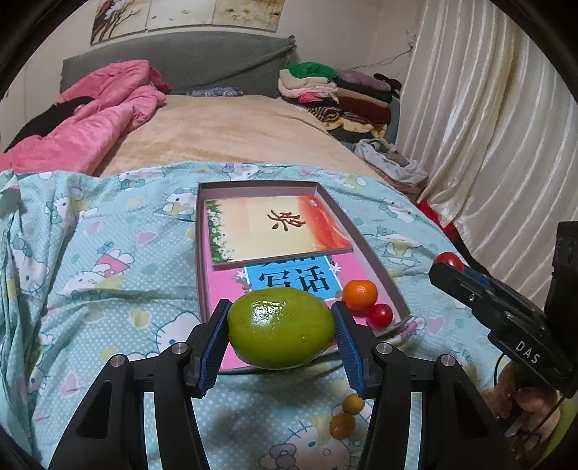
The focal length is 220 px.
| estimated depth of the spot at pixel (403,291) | 29 cm |
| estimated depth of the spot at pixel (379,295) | 28 cm |
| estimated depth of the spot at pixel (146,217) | 29 cm |
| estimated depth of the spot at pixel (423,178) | 123 cm |
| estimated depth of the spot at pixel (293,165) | 50 cm |
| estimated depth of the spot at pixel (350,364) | 8 cm |
